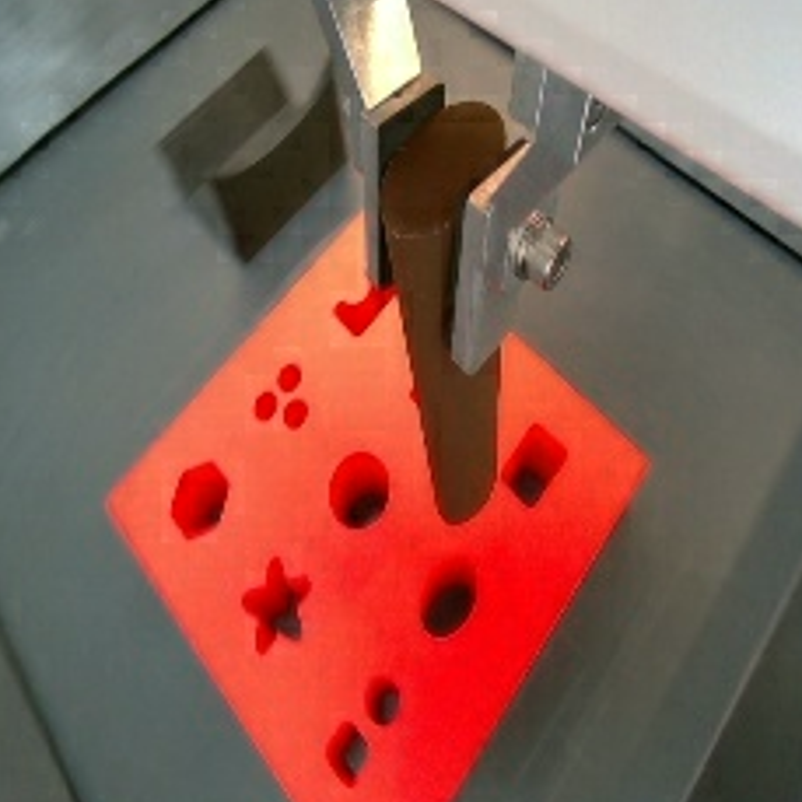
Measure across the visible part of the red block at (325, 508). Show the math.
Physical size ~ 22.6 cm
Edges: (200, 397), (519, 680)
Size in the image = sqrt((519 - 200)**2 + (680 - 397)**2) = 426 px
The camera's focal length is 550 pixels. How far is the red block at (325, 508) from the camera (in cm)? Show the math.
Depth = focal length * physical size / size in the image = 550 * 22.6 / 426 = 29.2 cm
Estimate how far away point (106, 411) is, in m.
0.405
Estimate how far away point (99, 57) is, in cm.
51.9
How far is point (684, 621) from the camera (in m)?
0.326
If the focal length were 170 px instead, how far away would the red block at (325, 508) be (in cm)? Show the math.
Depth = focal length * physical size / size in the image = 170 * 22.6 / 426 = 9.0 cm
